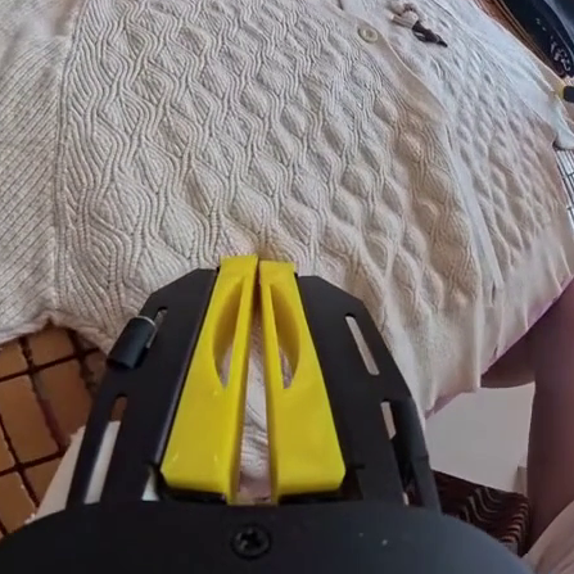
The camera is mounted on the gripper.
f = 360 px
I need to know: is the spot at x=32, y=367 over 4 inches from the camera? Yes.
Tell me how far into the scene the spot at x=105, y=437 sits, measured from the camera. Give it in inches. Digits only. 2.6
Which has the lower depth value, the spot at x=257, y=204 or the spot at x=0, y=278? spot at x=0, y=278
